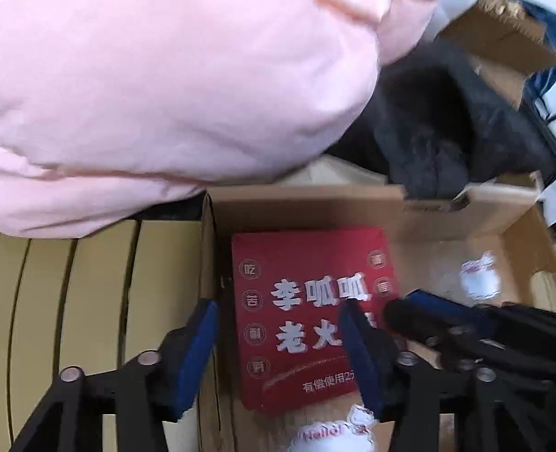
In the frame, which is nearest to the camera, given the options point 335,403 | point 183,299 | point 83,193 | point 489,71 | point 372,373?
point 372,373

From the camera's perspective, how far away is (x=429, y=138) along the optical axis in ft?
0.733

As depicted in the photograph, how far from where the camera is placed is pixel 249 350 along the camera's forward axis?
14.1 centimetres

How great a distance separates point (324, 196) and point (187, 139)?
8.2cm

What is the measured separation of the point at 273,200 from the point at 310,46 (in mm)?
84

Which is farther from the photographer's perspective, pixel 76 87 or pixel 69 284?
pixel 69 284

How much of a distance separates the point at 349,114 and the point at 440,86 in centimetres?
10.7

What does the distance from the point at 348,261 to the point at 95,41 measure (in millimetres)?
180

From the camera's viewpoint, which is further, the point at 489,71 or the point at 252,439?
the point at 489,71

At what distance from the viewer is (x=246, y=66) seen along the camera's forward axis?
10.5 centimetres

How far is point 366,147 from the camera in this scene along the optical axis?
0.227 meters

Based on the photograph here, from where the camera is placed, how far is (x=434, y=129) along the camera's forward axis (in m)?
0.217

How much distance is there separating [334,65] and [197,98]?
0.072m

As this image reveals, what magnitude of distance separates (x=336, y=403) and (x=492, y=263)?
0.216 meters

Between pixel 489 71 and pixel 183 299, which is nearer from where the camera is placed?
pixel 183 299

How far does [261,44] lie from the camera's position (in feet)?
0.333

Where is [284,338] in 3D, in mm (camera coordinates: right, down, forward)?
(4, 62, 148)

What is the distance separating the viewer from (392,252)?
22.1 cm

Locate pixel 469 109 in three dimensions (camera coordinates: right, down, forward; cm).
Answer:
(15.3, -9.4, 17.3)

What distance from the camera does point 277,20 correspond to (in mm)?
98

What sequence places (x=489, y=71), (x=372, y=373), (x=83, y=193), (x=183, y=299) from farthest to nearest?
1. (x=489, y=71)
2. (x=183, y=299)
3. (x=83, y=193)
4. (x=372, y=373)

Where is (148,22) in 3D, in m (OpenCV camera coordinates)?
(-0.050, -0.080, 0.080)

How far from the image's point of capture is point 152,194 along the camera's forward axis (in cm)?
15.9
